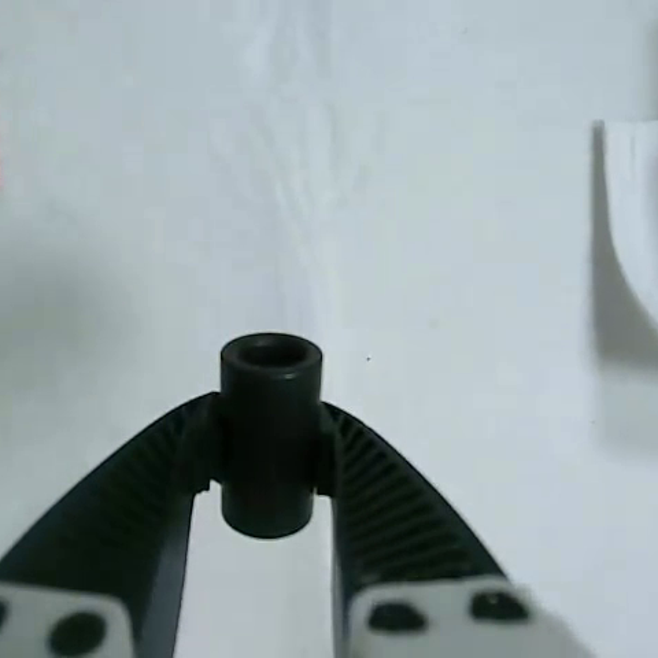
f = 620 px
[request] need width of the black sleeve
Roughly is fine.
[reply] 0.02 m
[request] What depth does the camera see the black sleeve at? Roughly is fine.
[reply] 0.12 m
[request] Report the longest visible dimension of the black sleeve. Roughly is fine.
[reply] 0.04 m
